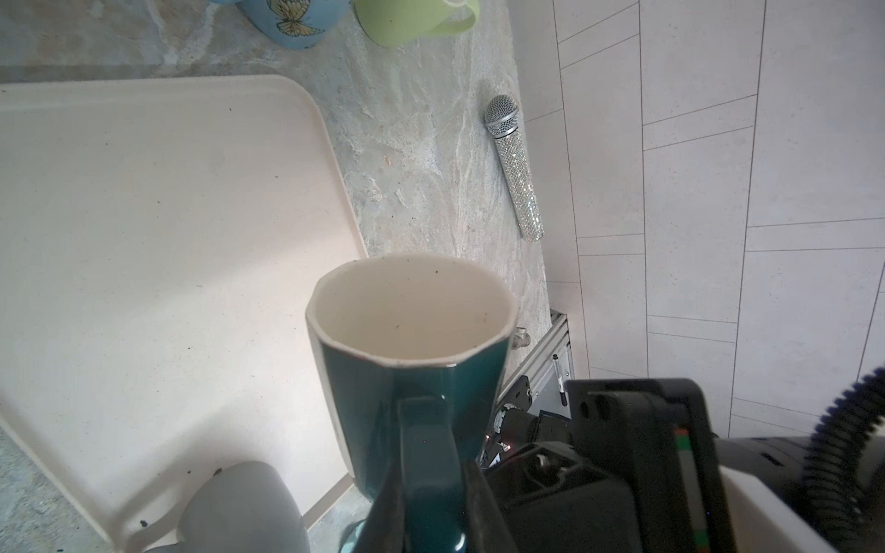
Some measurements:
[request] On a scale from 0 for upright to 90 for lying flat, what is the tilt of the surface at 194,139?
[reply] 89°
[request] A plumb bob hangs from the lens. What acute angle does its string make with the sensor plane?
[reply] 43°
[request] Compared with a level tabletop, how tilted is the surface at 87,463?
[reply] 0°
